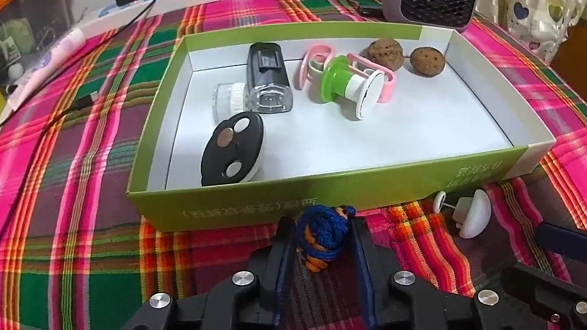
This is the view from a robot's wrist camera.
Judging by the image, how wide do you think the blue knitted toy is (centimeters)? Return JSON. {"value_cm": 2.0}
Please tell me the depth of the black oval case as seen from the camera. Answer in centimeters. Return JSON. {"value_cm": 13.1}
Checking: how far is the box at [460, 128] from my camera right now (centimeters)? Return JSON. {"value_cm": 18.1}
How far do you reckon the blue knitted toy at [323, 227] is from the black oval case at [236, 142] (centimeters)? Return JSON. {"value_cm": 6.0}
